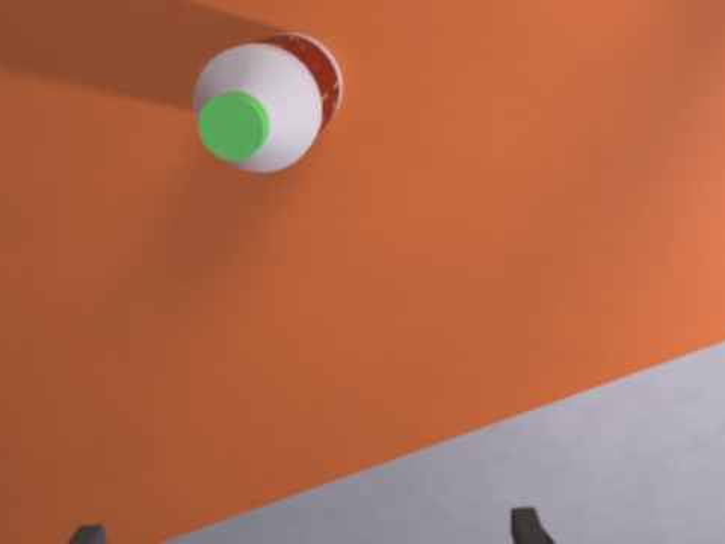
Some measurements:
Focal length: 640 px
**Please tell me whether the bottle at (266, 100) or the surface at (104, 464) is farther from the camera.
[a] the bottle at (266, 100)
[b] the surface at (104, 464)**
[b] the surface at (104, 464)

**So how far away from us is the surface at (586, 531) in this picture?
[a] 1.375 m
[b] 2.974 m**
[a] 1.375 m

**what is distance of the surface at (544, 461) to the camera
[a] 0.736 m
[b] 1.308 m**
[b] 1.308 m

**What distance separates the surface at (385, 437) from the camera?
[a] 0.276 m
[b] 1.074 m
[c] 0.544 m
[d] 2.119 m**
[c] 0.544 m

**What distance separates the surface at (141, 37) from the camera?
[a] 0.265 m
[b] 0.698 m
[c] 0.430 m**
[c] 0.430 m

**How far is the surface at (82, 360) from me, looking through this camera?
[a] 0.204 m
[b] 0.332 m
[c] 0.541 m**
[c] 0.541 m

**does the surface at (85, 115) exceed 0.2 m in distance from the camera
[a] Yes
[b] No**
[a] Yes

